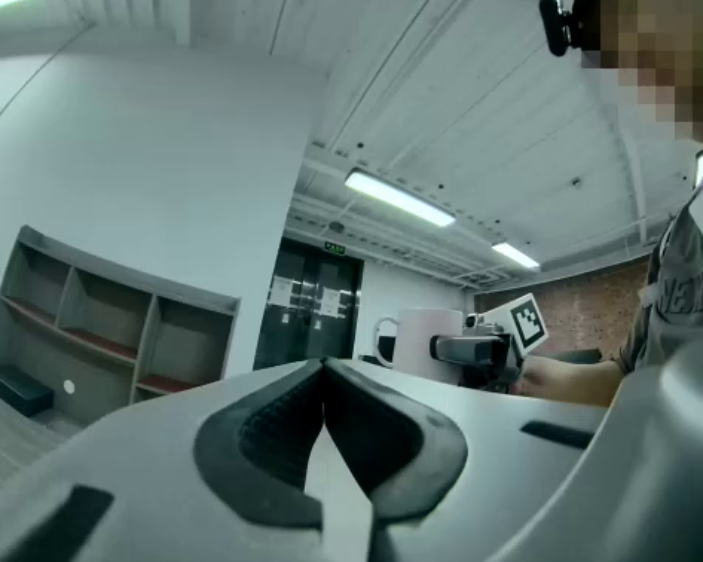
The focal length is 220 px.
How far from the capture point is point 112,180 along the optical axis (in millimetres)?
537

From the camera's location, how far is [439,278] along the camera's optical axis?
17.141 ft

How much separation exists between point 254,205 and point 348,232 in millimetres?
3004

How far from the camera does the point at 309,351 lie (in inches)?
150.20

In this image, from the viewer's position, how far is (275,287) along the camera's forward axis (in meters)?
3.651

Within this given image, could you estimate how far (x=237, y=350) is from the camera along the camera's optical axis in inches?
28.97

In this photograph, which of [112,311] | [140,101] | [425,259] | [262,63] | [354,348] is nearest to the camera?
[112,311]

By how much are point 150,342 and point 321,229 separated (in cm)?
298.3

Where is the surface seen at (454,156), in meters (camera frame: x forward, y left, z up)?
(1.886, -1.012, 1.132)

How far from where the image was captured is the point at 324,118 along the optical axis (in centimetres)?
157.6

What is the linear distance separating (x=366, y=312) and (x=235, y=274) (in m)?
3.588

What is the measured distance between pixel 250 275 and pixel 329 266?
3.382 metres

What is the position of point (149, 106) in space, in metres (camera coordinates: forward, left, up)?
(0.610, 0.960, 0.837)

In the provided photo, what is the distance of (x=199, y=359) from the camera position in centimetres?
65.9

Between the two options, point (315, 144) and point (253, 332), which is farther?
point (315, 144)

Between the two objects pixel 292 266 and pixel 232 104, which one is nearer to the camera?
pixel 232 104

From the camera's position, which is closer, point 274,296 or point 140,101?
point 140,101

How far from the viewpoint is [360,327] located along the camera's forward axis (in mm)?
4133

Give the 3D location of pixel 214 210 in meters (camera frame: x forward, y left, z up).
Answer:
(0.755, 0.541, 0.275)

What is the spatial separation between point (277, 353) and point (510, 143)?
13.267 ft

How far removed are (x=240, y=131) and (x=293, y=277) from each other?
3.098m

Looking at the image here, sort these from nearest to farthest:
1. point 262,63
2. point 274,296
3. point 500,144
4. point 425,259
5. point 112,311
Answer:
point 112,311 < point 262,63 < point 500,144 < point 274,296 < point 425,259

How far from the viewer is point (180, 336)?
636 millimetres
